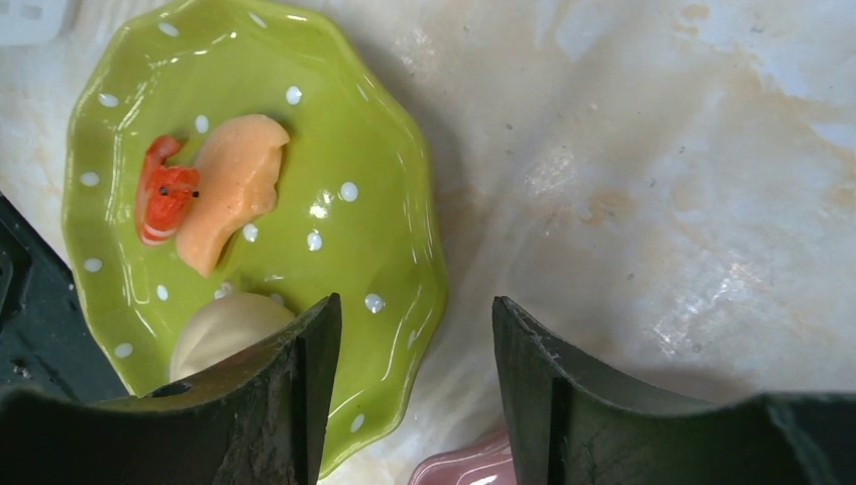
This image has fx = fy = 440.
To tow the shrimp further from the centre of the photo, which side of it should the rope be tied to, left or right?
Left.
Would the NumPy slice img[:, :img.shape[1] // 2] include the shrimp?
Yes.
